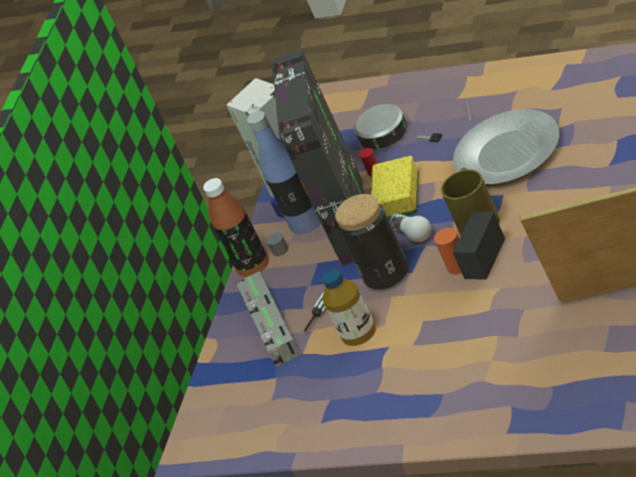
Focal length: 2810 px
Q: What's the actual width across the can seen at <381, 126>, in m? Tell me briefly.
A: Around 0.08 m, I'd say.
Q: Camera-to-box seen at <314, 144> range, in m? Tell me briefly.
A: Close to 4.35 m.
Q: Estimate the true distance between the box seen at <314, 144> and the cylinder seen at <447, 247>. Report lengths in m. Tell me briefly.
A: Looks like 0.26 m.
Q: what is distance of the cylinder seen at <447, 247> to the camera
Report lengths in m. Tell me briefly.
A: I'd say 4.35 m.
